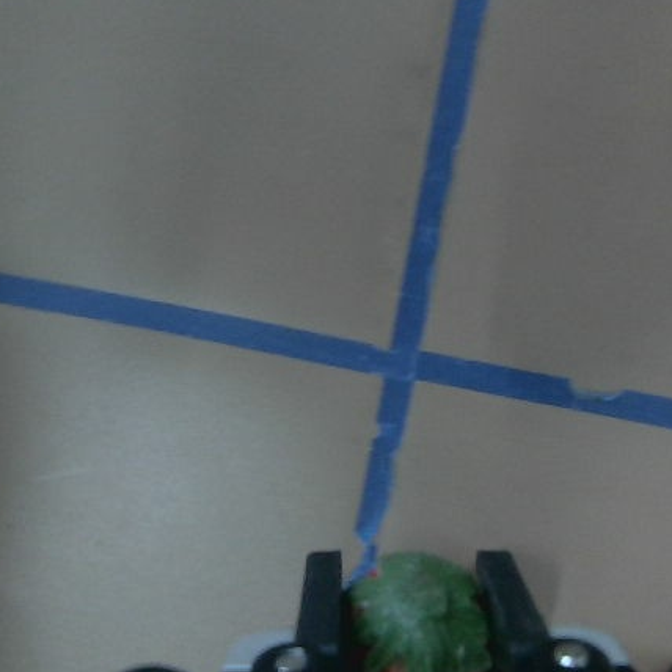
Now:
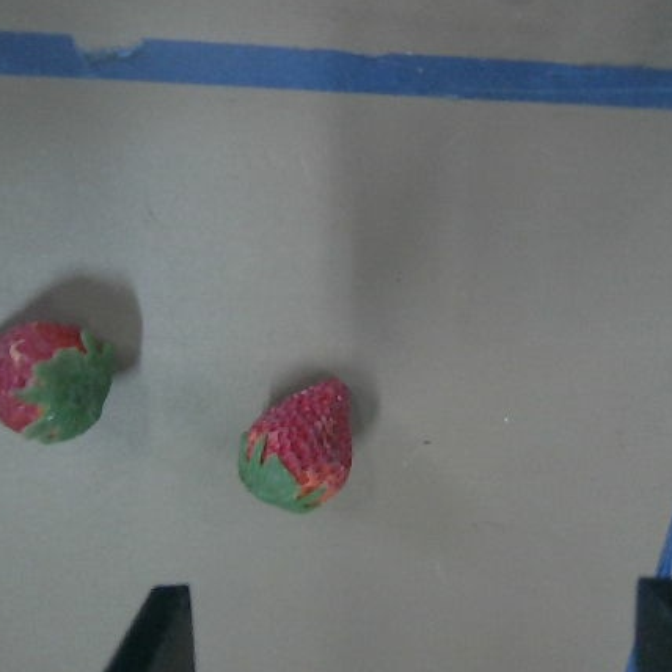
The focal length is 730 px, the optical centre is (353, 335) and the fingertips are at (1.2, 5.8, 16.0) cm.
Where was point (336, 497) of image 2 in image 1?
out of view
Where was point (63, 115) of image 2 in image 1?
[546, 432]
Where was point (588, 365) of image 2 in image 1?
out of view
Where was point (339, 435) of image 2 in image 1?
out of view
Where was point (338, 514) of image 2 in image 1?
out of view
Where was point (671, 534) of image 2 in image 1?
out of view
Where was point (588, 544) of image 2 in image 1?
out of view
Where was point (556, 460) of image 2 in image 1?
out of view
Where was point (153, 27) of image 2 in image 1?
[632, 382]
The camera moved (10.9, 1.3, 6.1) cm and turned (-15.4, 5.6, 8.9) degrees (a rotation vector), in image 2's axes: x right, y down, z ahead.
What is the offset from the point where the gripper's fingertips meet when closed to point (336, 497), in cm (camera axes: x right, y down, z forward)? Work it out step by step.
In image 1: out of view, so can't triangulate
Depth by eye ≈ 23.2 cm
Right of the camera = (x - centre x) · depth / focal length = (336 - 353) · 23.2 / 730 = -0.5 cm
Down from the camera = (y - centre y) · depth / focal length = (497 - 335) · 23.2 / 730 = 5.1 cm
Offset = (right, down, depth) - fingertips = (-0.5, 5.1, 23.2) - (1.2, 5.8, 16.0) = (-1.7, -0.7, 7.2) cm
Between the fingers? no
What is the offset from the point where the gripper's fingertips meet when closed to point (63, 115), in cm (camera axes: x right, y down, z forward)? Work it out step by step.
In image 1: (546, 432)
Lens distortion: small
Without the rotation = (546, 432) rotated by (15.4, -5.6, -8.9) degrees = (469, 210)
Parallax in x = 469 - 63 = 406 px
Pixels from centre = 469 - 353 = 116 px
Depth = (focal length · move right - pixels from centre · move ahead) / parallax = (730 · 10.9 - 116 · 6.1) / 406 = (7957 - 707.6) / 406 = 7249.4 / 406 = 17.9 cm
Right of the camera = (x - centre x) · depth / focal length = (63 - 353) · 17.9 / 730 = -7.1 cm
Down from the camera = (y - centre y) · depth / focal length = (115 - 335) · 17.9 / 730 = -5.4 cm
Offset = (right, down, depth) - fingertips = (-7.1, -5.4, 17.9) - (1.2, 5.8, 16.0) = (-8.3, -11.2, 1.9) cm
Between the fingers? no
